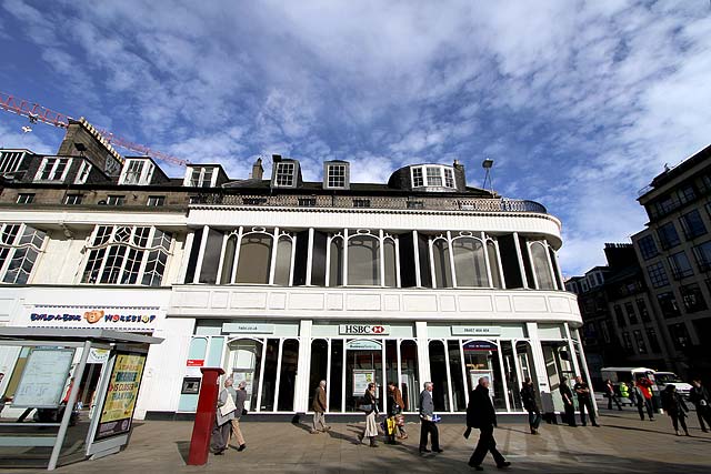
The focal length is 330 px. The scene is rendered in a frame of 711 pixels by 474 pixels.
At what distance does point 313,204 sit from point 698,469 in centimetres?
1613

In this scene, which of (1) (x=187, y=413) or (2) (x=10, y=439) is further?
(1) (x=187, y=413)

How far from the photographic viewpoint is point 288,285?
15156mm

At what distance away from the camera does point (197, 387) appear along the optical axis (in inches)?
535

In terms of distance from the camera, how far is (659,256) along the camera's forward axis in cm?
3897

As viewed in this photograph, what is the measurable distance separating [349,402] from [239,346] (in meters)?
5.18

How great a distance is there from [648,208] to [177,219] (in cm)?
5007

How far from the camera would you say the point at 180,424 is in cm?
1261

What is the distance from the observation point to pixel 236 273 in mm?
15445

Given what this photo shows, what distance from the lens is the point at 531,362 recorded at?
14.4 m

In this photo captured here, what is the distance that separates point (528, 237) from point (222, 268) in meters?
15.0

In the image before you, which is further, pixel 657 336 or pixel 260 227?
pixel 657 336

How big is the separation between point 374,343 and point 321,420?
13.3 ft

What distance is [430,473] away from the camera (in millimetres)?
6711

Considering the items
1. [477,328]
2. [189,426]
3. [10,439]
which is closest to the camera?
[10,439]

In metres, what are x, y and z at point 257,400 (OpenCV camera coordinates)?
(-3.97, 6.59, 13.51)

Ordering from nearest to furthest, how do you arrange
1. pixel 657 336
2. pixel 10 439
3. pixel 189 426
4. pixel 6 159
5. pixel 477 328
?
pixel 10 439, pixel 189 426, pixel 477 328, pixel 6 159, pixel 657 336

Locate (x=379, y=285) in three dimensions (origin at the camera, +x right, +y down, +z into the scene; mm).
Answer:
(1091, 2233, 15297)

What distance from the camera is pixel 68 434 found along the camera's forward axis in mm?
10398

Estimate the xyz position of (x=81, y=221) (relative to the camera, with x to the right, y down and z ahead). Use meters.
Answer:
(-13.79, -0.78, 16.86)

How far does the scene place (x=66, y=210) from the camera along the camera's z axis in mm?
17062

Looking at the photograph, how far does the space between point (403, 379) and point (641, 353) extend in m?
43.3

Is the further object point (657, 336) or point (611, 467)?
point (657, 336)
